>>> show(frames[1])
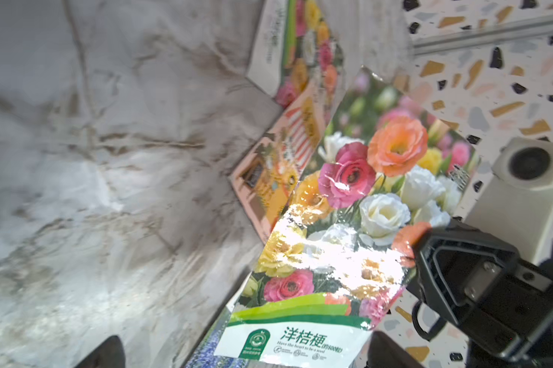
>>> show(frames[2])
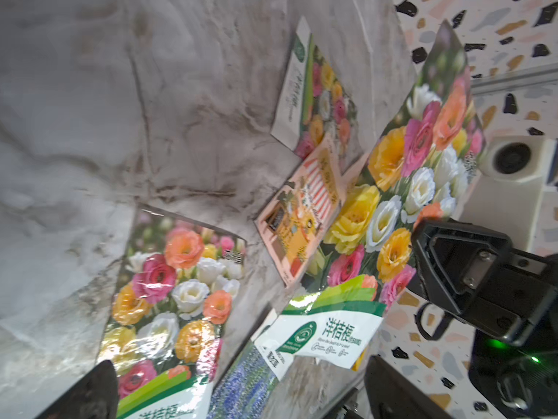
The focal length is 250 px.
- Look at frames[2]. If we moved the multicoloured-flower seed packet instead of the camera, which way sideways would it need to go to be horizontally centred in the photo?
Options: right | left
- right
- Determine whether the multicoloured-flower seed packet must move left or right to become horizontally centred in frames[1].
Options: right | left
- left
